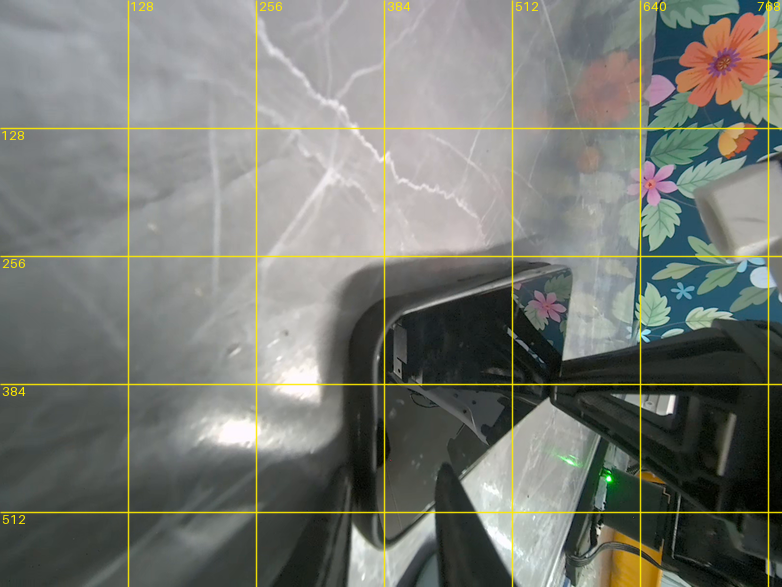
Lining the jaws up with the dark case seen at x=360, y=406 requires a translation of 0.9 cm left and 2.1 cm up.
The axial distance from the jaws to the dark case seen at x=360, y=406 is 0.8 cm.
